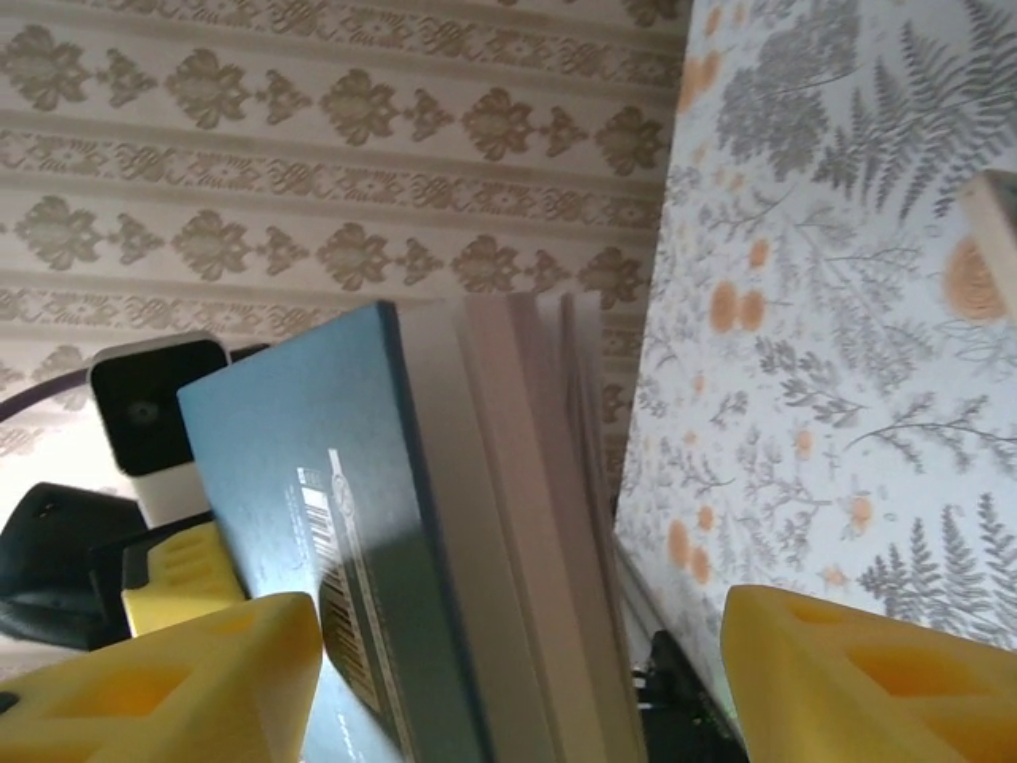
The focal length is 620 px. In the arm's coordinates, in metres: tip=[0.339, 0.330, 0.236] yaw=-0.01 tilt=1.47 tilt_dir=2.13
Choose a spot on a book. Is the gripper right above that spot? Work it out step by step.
Book: at (382, 542)
Spot straight below the gripper: (521, 617)
Error right in the image ~ 0.027 m (measured parallel to the ground, though from here the point appears left of the landing spot)
Error up in the image ~ 0.002 m
Image right, in the arm's axes = (cos(yaw), sin(yaw)) = (cos(-0.01), sin(-0.01)) = (1.000, -0.010)
Image up, in the arm's axes = (-sin(yaw), cos(yaw)) = (0.010, 1.000)
Move = error right * image right + error up * image up = 0.027 * (1.000, -0.010) + 0.002 * (0.010, 1.000) = (0.027, 0.002) m
Target = tip + move = (0.339, 0.330) + (0.027, 0.002) = (0.366, 0.332) m
Distance to move = sqrt(0.027**2 + 0.002**2) = 0.027 m
Lined up (within 0.02 m)? 0.027 >= 0.02, so no
